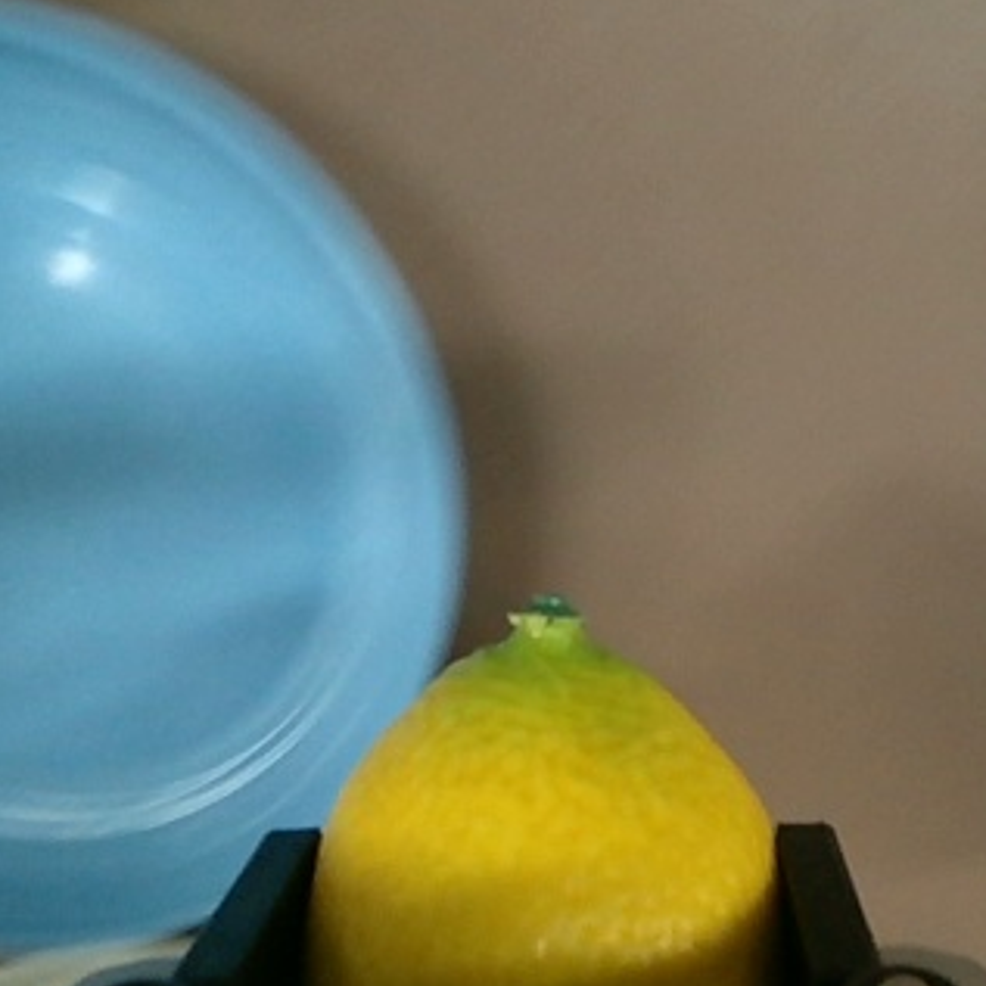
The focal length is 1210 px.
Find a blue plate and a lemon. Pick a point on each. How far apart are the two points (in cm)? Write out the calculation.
Blue plate: pixel (45, 474), depth: about 25.4 cm
Lemon: pixel (542, 894), depth: about 11.8 cm
Difference across the image: about 12.1 cm
Depth difference = 25.4 - 11.8 = 13.6 cm
Straight-line distance = sqrt(difference across the image^2 + depth difference^2) = sqrt(12.1^2 + 13.6^2) = 18.2 cm
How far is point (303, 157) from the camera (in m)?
0.249
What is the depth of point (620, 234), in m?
0.251
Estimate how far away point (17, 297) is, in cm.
24.5
